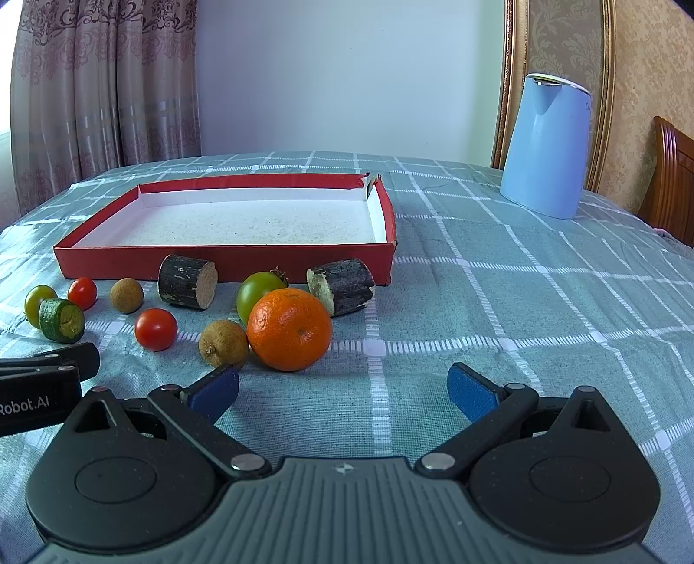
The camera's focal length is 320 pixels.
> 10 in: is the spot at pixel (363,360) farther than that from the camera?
No
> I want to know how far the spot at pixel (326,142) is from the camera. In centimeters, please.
115.0 cm
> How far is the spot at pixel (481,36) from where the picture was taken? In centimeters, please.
77.1 cm
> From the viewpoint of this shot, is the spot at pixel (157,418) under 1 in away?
No
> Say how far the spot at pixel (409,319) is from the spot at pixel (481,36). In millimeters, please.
1115 mm
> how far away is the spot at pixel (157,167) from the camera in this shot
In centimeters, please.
61.6 cm
